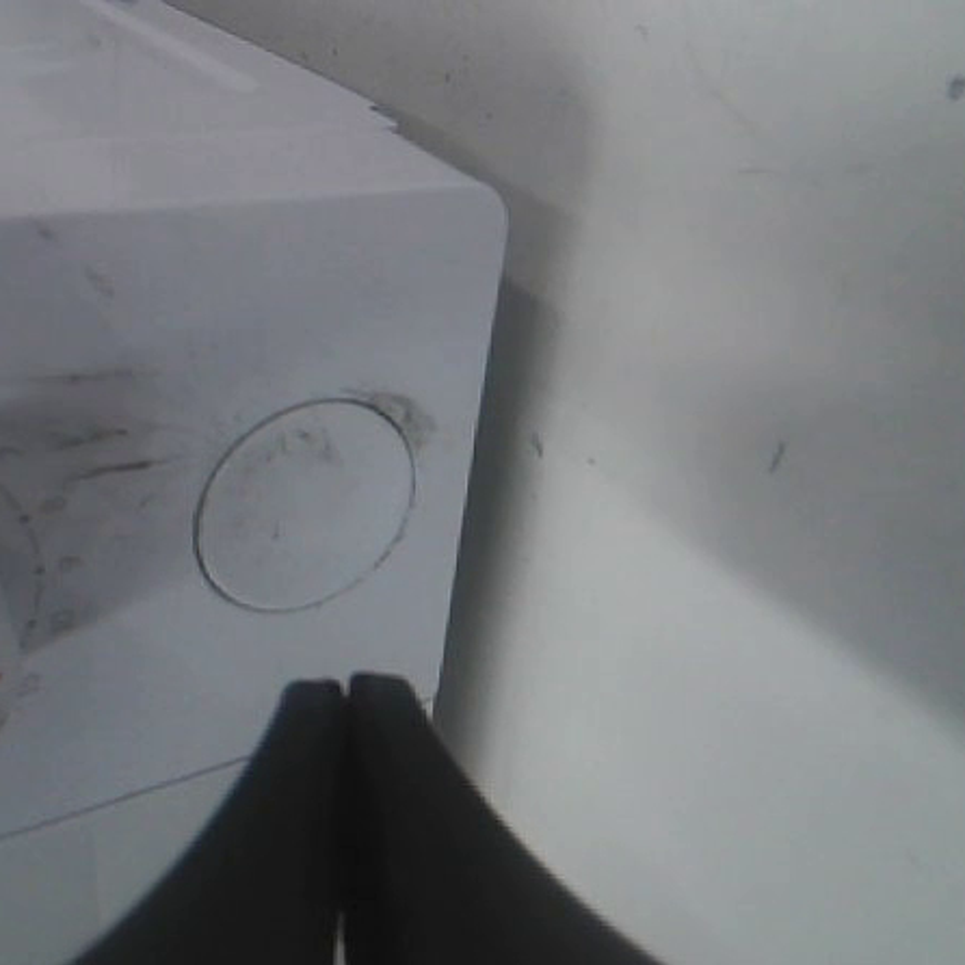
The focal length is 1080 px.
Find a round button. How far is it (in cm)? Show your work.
Pixel: (306, 503)
Edge pixels: (212, 582), (399, 429)
Span in pixels = √((399 − 212)² + (582 − 429)²) = 242 px
Real span ≈ 3.5 cm
Depth = focal length × real span ÷ span in pixels = 1080 × 3.5 ÷ 242 = 15.6 cm
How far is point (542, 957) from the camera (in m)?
0.068
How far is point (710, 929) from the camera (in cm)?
16.3
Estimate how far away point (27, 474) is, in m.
0.133
